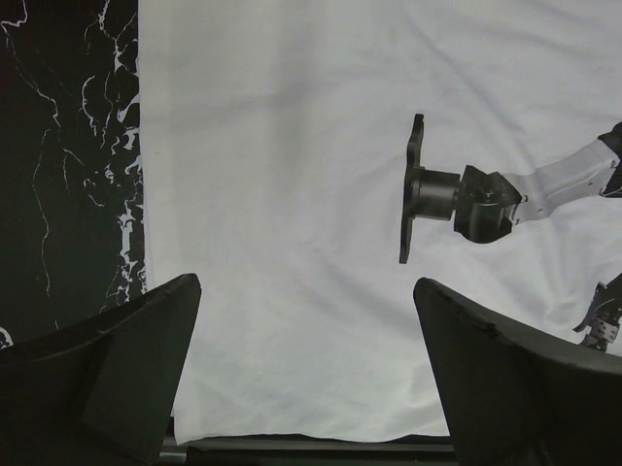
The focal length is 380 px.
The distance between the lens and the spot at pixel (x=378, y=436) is 0.362 m.
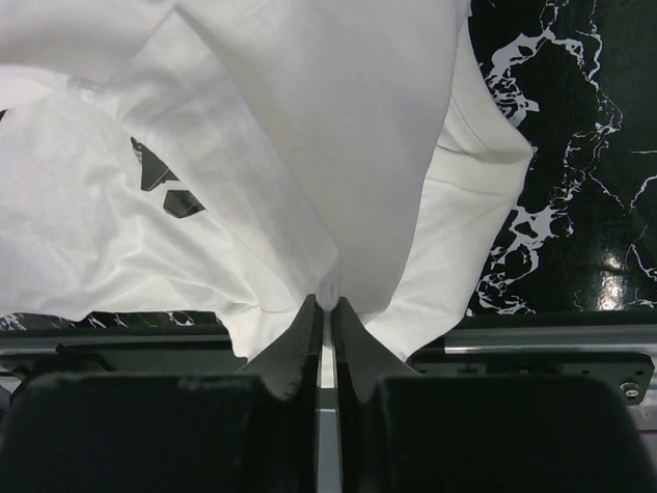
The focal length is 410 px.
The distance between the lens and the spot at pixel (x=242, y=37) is 0.202 m.
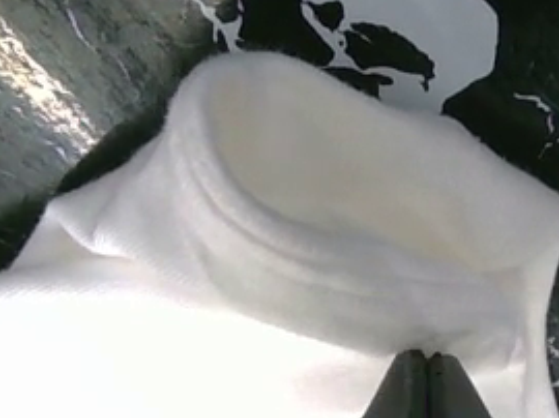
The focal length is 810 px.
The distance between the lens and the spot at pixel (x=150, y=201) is 0.138 m.
